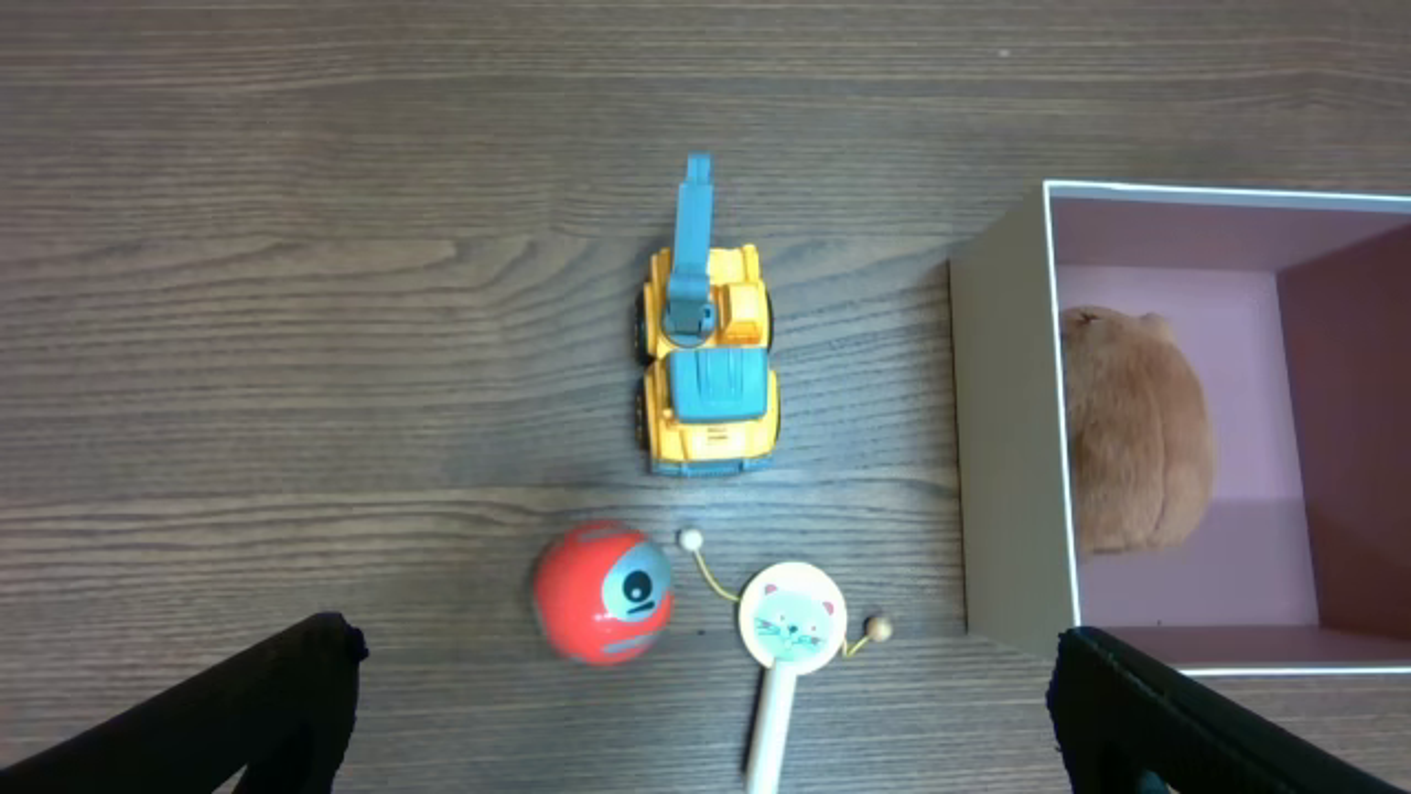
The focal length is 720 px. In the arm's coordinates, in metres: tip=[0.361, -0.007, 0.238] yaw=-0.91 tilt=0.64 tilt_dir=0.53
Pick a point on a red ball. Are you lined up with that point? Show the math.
Red ball: at (605, 570)
Going straight down, the gripper lands at: (656, 568)
Gap right in the image: about -0.021 m
Gap up in the image: about 0.000 m
Image right, in the arm's axes = (cos(yaw), sin(yaw)) = (cos(-0.91), sin(-0.91)) = (0.614, -0.790)
Image up, in the arm's axes = (-sin(yaw), cos(yaw)) = (0.790, 0.614)
Move = gap right * image right + gap up * image up = -0.021 * (0.614, -0.790) + 0.000 * (0.790, 0.614) = (-0.013, 0.017) m
New position = tip + move = (0.361, -0.007) + (-0.013, 0.017) = (0.348, 0.010) m
Length of the move = sqrt((-0.013)^2 + 0.017^2) = 0.021 m
Lined up (within 0.02 m)? 0.021 >= 0.02, so no
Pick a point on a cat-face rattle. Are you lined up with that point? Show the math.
Cat-face rattle: at (790, 603)
Going straight down, the gripper lands at: (656, 568)
Gap right in the image: about 0.064 m
Gap up in the image: about -0.018 m
Image right, in the arm's axes = (cos(yaw), sin(yaw)) = (cos(-0.91), sin(-0.91)) = (0.614, -0.790)
Image up, in the arm's axes = (-sin(yaw), cos(yaw)) = (0.790, 0.614)
Move = gap right * image right + gap up * image up = 0.064 * (0.614, -0.790) + (-0.018) * (0.790, 0.614) = (0.025, -0.062) m
New position = tip + move = (0.361, -0.007) + (0.025, -0.062) = (0.386, -0.069) m
Length of the move = sqrt(0.025^2 + (-0.062)^2) = 0.067 m
Lined up (within 0.02 m)? 0.067 >= 0.02, so no
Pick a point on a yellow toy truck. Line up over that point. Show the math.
Yellow toy truck: at (702, 329)
Going straight down, the gripper lands at: (656, 568)
Gap right in the image: about 0.015 m
Gap up in the image: about 0.095 m
Image right, in the arm's axes = (cos(yaw), sin(yaw)) = (cos(-0.91), sin(-0.91)) = (0.614, -0.790)
Image up, in the arm's axes = (-sin(yaw), cos(yaw)) = (0.790, 0.614)
Move = gap right * image right + gap up * image up = 0.015 * (0.614, -0.790) + 0.095 * (0.790, 0.614) = (0.084, 0.046) m
New position = tip + move = (0.361, -0.007) + (0.084, 0.046) = (0.445, 0.039) m
Length of the move = sqrt(0.084^2 + 0.046^2) = 0.096 m
Lined up already (within 0.02 m)? 0.096 >= 0.02, so no
